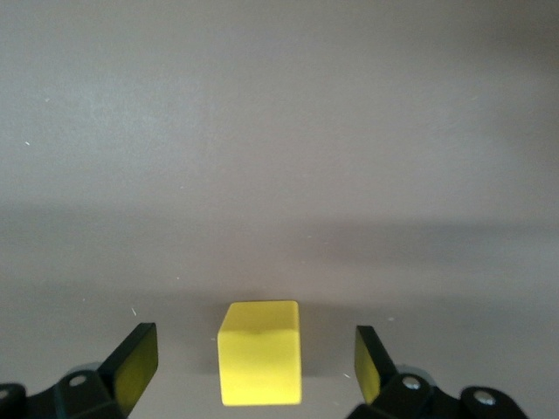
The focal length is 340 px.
**Question:** I want to touch the yellow block. How should I move, in my own frame? In cm, please.
**Answer:** left: 0.2cm, then down: 2.1cm, then forward: 3.6cm

